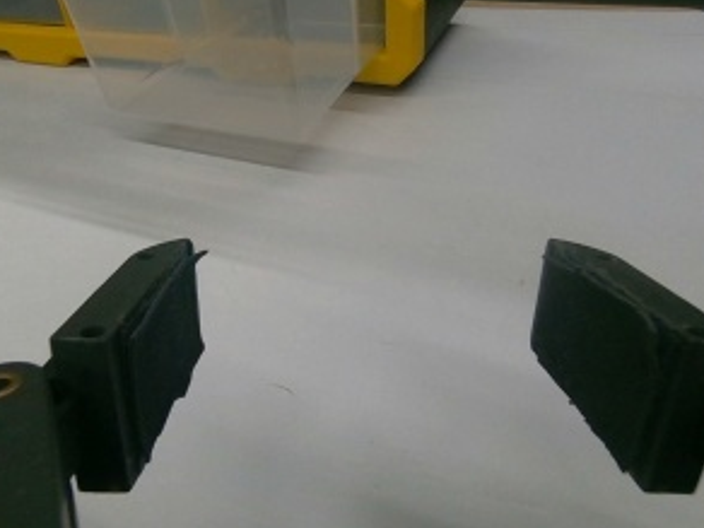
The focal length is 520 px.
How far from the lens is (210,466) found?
139 mm

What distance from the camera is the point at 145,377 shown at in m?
0.076

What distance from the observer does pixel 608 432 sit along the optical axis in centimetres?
8.6

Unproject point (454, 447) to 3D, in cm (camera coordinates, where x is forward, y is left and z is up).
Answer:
(14.2, -2.7, -4.9)

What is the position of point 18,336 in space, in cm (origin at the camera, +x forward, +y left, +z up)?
(17.5, 11.6, -2.5)

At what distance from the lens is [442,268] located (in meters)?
0.195

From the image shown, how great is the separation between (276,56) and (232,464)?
0.151 meters

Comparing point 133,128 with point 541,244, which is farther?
point 133,128

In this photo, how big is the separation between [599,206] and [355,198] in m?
0.101

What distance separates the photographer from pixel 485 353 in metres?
0.166

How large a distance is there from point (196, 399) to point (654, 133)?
24.7cm

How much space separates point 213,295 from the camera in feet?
0.614

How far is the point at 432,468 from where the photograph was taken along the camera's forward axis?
13.8 centimetres

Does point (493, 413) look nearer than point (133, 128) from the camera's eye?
Yes

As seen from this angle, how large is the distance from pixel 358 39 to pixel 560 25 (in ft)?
0.675

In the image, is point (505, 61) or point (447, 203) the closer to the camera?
point (447, 203)

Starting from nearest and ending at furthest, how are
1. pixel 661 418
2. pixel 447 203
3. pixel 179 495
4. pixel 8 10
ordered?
pixel 661 418
pixel 179 495
pixel 447 203
pixel 8 10

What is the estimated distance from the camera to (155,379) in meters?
0.080

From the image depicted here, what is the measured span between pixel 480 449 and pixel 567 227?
0.107 meters

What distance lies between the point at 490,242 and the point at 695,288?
0.228ft

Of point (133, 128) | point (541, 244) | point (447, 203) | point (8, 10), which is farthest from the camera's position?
point (8, 10)

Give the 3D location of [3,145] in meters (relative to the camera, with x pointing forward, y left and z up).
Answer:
(0.283, 0.196, 0.067)

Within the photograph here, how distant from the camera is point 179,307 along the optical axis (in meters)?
0.090
